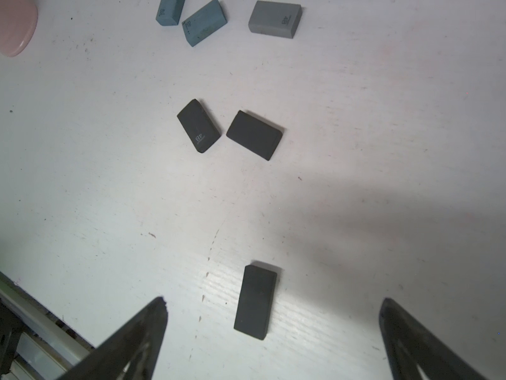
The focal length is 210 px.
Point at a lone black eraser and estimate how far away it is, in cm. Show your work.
Pixel: (256, 303)
Edges: (239, 296), (272, 303)
Size in pixels = √((272 - 239)² + (303 - 296)²) = 34 px
Real size ≈ 2.6 cm
Depth = focal length · real size / size in pixels = 210 · 2.6 / 34 = 16.1 cm
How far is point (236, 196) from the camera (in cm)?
18.9
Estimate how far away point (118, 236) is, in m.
0.222
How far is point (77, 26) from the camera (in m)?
0.299
